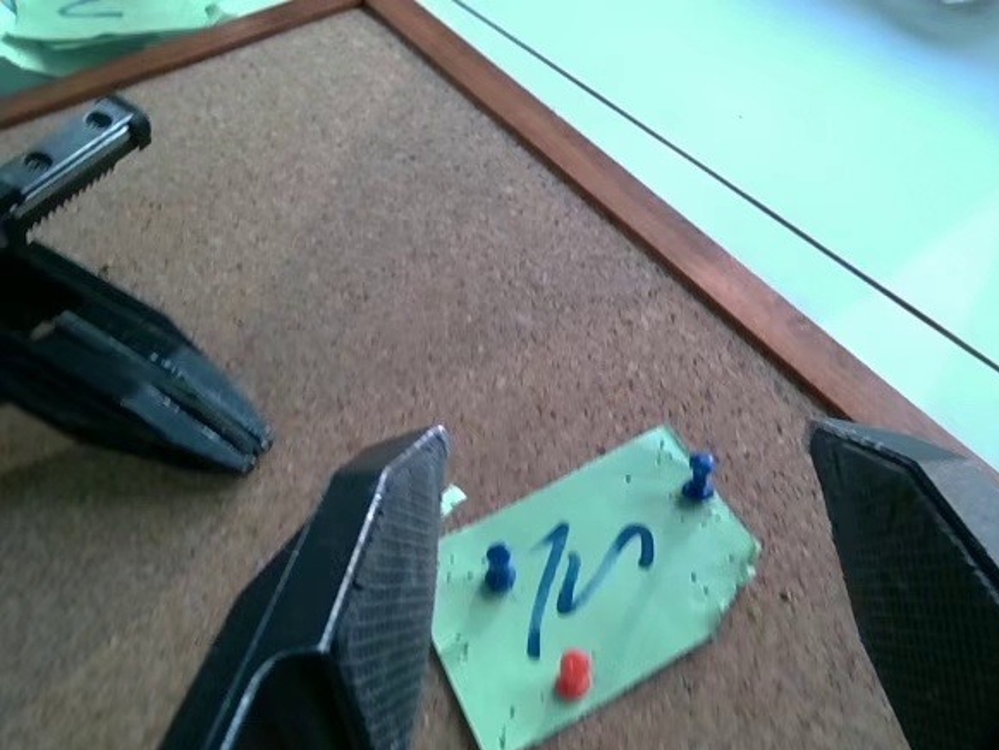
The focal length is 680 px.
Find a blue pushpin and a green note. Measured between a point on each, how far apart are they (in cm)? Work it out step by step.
Blue pushpin: at (697, 489), depth: about 17.0 cm
Green note: at (659, 597), depth: about 15.8 cm
Difference in the image plane: about 2.7 cm
Depth difference = 17.0 - 15.8 = 1.2 cm
Distance = sqrt(difference in the image plane^2 + depth difference^2) = sqrt(2.7^2 + 1.2^2) = 3.0 cm
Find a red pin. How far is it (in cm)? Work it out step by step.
Location: (575, 678)
Edge pixels: (573, 651), (573, 700)
Size in the image = 700 - 651 = 49 px
Actual size: about 1.0 cm
Distance = focal length * actual size / size in the image = 680 * 1.0 / 49 = 13.9 cm
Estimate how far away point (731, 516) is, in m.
0.168
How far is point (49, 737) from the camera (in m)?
0.143
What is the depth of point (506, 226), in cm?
22.6
